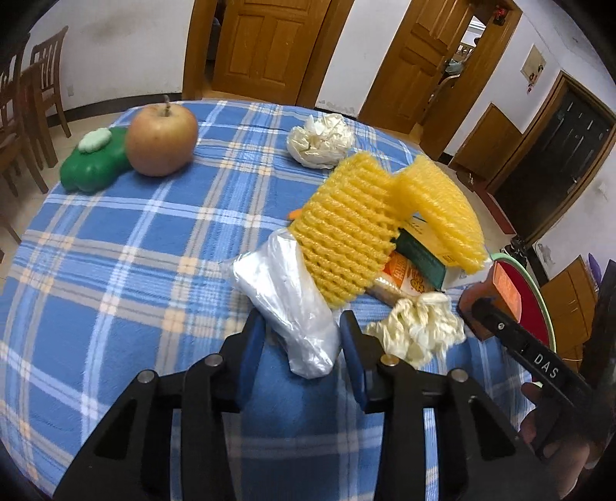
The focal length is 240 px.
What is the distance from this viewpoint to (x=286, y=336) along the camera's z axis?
4.14 inches

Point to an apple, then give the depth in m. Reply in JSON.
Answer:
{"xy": [161, 141], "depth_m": 0.142}

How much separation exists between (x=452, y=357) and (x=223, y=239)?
20.0cm

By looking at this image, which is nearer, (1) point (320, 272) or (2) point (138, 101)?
(1) point (320, 272)

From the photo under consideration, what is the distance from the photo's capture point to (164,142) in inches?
5.64

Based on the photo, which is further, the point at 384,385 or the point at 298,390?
the point at 298,390

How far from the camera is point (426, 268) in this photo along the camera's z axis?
0.154m

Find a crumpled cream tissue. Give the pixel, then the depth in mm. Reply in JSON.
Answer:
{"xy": [417, 328], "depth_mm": 111}

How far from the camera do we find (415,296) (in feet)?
0.480

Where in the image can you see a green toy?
[94,160]

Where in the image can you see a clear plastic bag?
(293, 301)

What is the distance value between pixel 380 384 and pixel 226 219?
0.492ft

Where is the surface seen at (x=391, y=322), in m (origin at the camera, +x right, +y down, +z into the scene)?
(0.045, 0.035, 0.114)

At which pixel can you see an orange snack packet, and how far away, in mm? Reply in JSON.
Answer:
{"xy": [404, 279], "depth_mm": 155}

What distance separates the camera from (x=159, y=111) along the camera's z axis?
143 mm

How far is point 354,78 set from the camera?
1.311 metres

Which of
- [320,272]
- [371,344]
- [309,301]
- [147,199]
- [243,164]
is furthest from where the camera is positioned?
[243,164]

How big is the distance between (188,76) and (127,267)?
1.747m

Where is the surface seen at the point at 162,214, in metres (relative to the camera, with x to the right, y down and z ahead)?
(-0.108, -0.031, 0.155)

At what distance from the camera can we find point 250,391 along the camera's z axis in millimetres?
77

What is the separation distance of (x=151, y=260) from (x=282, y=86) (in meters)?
1.941

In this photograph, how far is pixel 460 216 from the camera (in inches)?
4.54
